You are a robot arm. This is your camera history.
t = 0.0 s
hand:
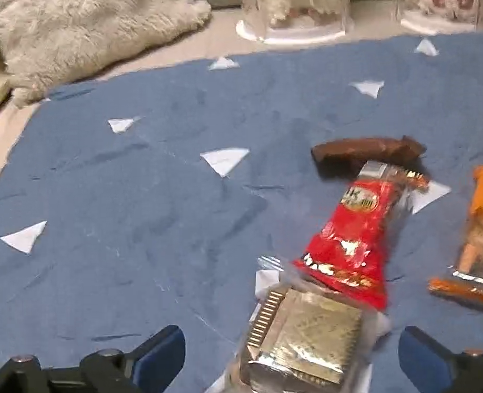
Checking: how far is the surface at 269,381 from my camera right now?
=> 16.9 cm.
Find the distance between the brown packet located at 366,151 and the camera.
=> 29.1 cm.
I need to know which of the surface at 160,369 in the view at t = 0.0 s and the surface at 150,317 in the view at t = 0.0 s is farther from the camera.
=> The surface at 150,317 in the view at t = 0.0 s.
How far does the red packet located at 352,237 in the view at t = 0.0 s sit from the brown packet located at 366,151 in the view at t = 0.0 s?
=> 8.9 cm.
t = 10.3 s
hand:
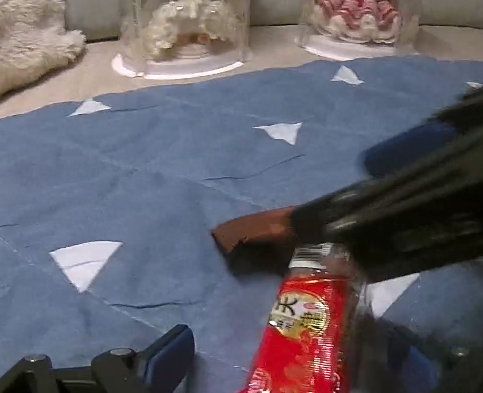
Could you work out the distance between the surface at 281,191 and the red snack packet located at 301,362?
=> 13.4 cm.
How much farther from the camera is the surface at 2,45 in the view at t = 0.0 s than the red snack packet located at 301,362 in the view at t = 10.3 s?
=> 32.3 cm.
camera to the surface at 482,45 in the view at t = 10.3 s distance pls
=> 66.4 cm.
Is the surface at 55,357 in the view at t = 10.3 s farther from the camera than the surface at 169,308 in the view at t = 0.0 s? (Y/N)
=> N.
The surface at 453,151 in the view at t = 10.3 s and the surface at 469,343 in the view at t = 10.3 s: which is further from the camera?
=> The surface at 469,343 in the view at t = 10.3 s.
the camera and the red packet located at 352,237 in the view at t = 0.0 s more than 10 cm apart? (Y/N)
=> Y.
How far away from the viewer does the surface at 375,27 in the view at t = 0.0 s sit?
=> 58.7 cm.
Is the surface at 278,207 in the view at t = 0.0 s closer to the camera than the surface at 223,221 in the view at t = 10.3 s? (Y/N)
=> N.
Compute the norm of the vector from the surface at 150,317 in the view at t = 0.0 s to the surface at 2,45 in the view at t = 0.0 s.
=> 47.5 cm.
